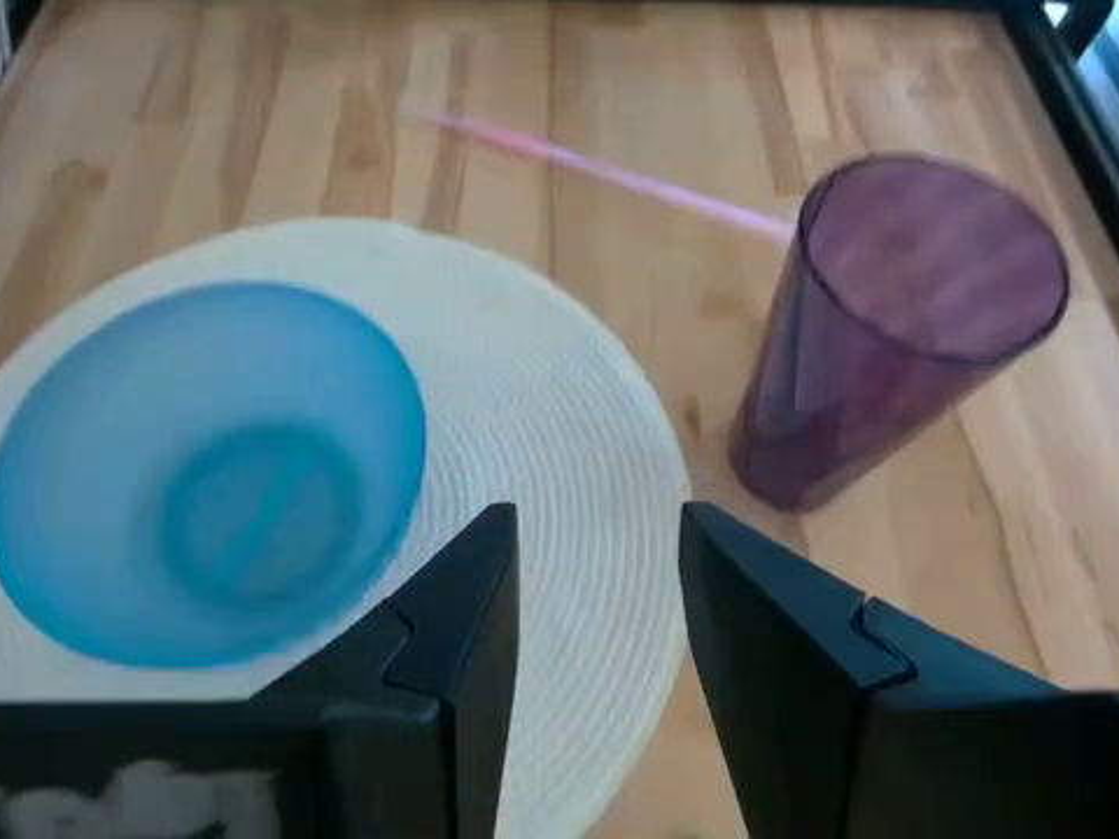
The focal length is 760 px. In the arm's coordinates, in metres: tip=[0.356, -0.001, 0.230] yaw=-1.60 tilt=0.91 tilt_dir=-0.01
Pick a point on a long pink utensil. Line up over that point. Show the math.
Long pink utensil: at (504, 138)
Spot straight below the gripper: (578, 766)
Offset right in the picture ≈ -0.042 m
Offset up in the picture ≈ 0.374 m
Picture right, in the arm's axes = (cos(yaw), sin(yaw)) = (cos(-1.60), sin(-1.60)) = (-0.029, -1.000)
Picture up, in the arm's axes = (-sin(yaw), cos(yaw)) = (1.000, -0.029)
Move = offset right × picture right + offset up × picture up = -0.042 × (-0.029, -1.000) + 0.374 × (1.000, -0.029) = (0.375, 0.031) m
New position = tip + move = (0.356, -0.001) + (0.375, 0.031) = (0.731, 0.030) m
Distance to move = √(0.375² + 0.031²) = 0.376 m
Already lined up (within 0.02 m)? 0.376 ≥ 0.02, so no
